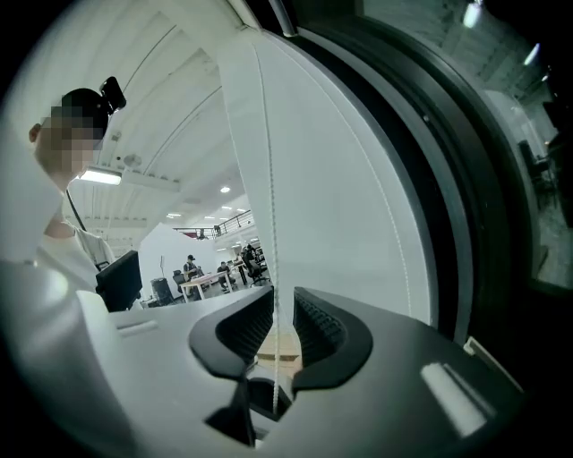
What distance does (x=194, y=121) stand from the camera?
1.071 meters

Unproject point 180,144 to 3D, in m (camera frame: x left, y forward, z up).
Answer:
(1.293, 1.252, 0.972)

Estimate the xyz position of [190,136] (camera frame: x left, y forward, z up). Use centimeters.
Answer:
(113.2, 122.3, 103.2)

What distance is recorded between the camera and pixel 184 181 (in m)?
1.821

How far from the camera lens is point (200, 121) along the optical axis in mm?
1104

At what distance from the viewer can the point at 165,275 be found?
3.023 meters

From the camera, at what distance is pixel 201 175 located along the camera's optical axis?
1770mm

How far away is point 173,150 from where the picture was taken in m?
1.277

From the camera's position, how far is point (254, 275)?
3.688m

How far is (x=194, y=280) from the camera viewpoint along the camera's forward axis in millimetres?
2630

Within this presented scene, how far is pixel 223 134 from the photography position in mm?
1414

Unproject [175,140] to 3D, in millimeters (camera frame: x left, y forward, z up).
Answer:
(1302, 1173, 981)
